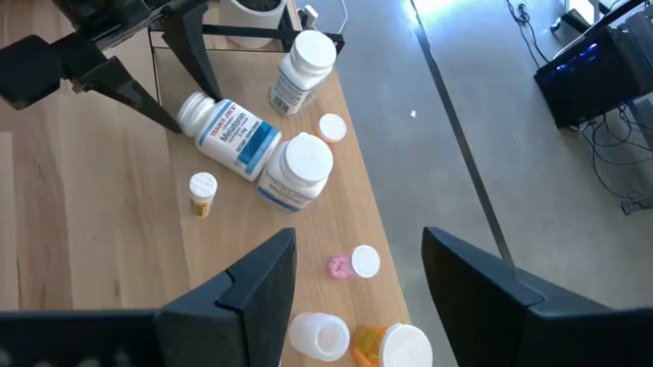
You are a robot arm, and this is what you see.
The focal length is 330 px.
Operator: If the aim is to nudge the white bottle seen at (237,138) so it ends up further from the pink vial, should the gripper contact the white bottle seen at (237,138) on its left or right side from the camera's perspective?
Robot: right
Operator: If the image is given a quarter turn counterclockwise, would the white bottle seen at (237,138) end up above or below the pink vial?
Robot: below
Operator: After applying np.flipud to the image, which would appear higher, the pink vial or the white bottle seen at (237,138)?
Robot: the pink vial
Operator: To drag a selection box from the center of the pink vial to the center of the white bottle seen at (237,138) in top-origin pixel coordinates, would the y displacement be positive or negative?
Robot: negative
